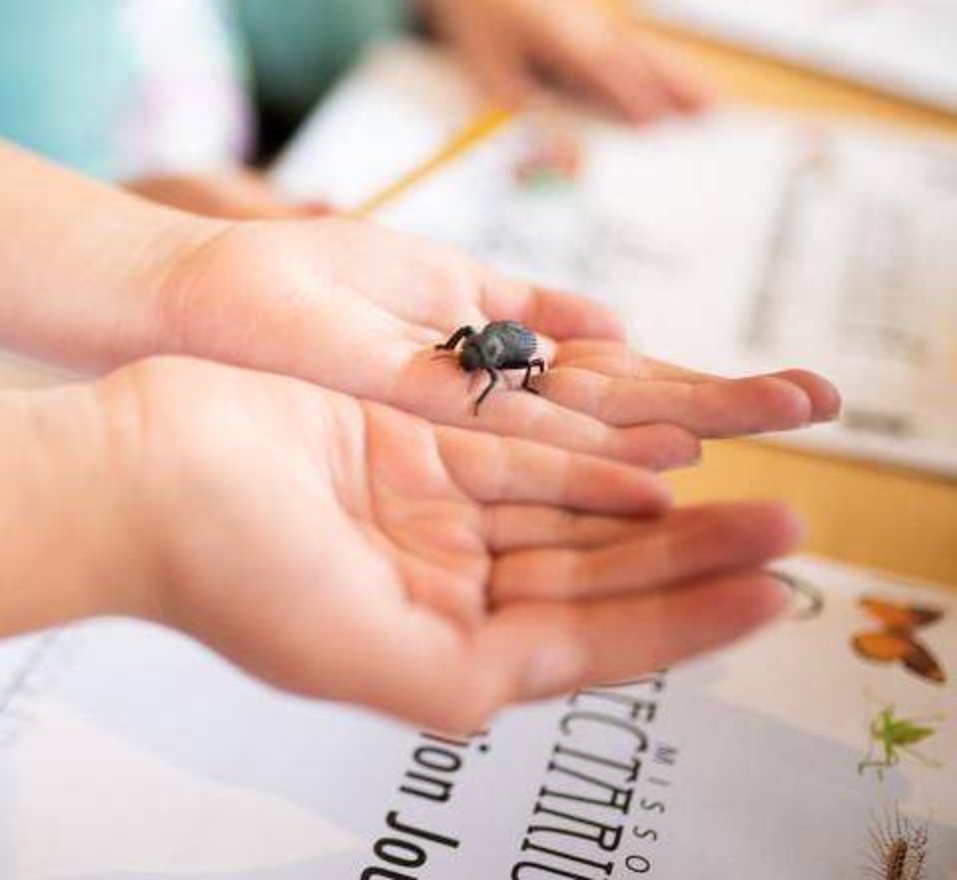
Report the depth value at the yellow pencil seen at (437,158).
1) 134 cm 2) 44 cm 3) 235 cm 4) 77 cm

2

